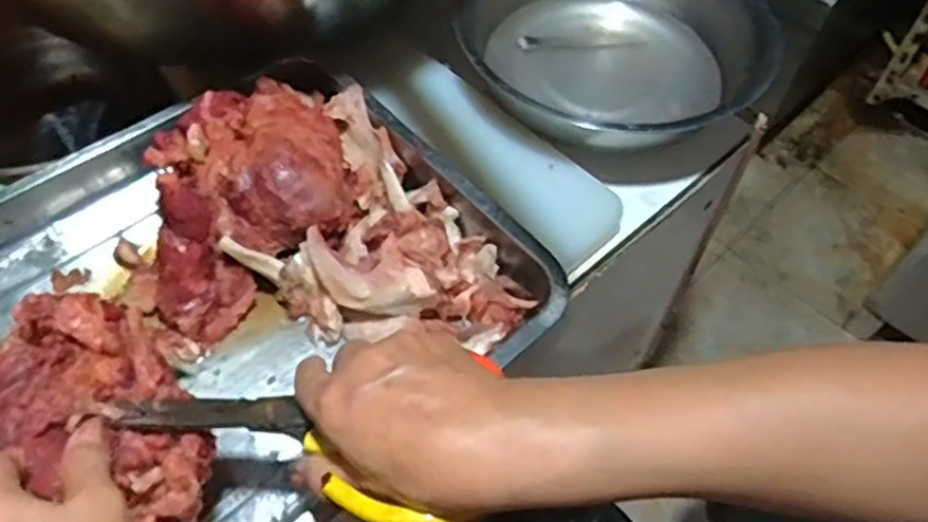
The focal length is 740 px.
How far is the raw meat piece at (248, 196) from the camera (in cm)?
55.3
